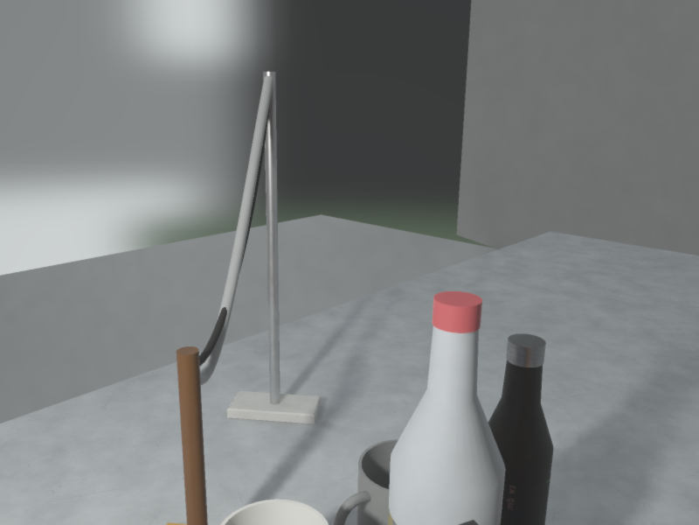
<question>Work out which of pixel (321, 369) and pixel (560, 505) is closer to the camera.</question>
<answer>pixel (560, 505)</answer>
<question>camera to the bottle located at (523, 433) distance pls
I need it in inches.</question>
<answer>approx. 19.9 inches</answer>
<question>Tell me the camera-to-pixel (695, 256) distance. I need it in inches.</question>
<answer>approx. 67.8 inches</answer>
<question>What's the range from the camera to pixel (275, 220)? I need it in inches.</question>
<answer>approx. 30.6 inches</answer>
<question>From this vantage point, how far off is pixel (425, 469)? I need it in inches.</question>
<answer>approx. 15.3 inches</answer>
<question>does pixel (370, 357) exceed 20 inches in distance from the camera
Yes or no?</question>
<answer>yes</answer>
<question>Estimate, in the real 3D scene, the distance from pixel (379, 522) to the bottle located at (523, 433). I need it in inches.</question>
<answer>approx. 6.4 inches</answer>
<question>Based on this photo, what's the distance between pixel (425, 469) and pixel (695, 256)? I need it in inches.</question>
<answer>approx. 63.8 inches</answer>
